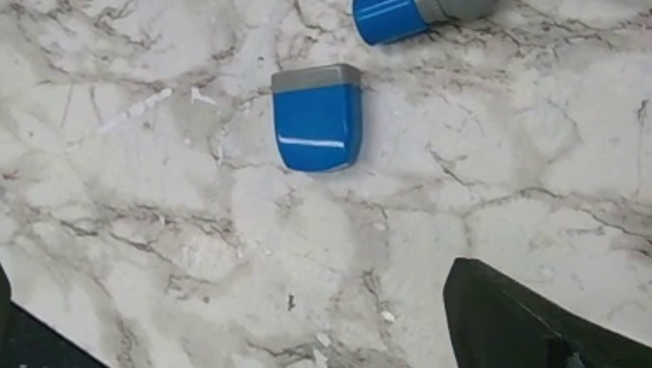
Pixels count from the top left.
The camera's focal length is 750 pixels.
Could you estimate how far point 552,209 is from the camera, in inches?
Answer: 14 in.
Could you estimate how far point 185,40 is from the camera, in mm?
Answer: 436 mm.
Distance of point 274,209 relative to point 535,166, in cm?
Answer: 14 cm.
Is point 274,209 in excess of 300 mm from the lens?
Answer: Yes.
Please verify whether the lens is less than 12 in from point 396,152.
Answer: No.
